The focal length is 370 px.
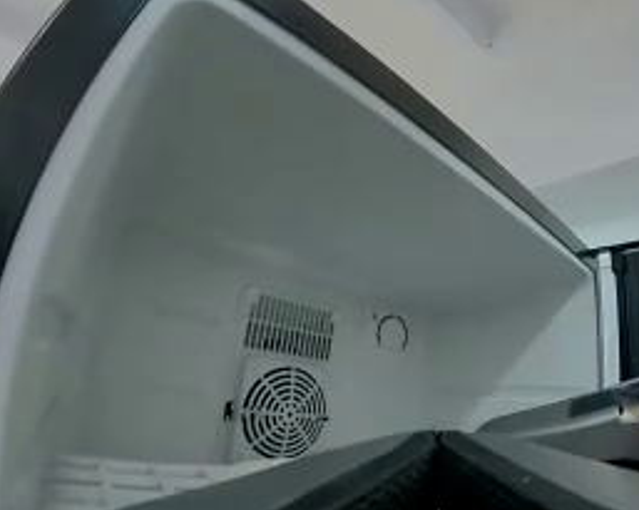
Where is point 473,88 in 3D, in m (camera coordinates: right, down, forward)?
(1.279, -1.487, 2.916)

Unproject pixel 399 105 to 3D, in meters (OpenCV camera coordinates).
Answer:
(0.039, -0.080, 0.189)

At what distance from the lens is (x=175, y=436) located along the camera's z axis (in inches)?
11.89

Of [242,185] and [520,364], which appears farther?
[520,364]

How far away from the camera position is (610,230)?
312.8cm

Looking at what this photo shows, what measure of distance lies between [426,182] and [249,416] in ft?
0.844

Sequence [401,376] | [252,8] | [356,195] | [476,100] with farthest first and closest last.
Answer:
[476,100], [401,376], [356,195], [252,8]

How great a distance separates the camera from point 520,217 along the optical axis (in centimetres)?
24.9

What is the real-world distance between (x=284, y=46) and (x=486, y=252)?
8.99 inches

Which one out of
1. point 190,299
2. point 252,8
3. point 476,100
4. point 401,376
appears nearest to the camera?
point 252,8

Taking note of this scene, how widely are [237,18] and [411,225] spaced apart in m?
0.180

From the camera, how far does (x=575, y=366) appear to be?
0.309m

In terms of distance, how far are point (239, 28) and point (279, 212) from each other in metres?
0.143

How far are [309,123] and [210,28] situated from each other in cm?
6.7

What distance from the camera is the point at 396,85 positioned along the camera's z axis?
0.624 feet

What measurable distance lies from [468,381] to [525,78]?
2.917m

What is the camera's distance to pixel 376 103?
0.592 ft

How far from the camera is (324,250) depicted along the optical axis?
0.325m

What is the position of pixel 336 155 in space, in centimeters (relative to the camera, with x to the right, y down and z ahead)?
(0.9, -5.7, 21.4)

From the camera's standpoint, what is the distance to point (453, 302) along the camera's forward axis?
40.8cm

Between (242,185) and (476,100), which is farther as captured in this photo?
(476,100)

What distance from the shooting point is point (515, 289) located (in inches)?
14.13

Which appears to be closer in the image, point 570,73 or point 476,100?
point 570,73
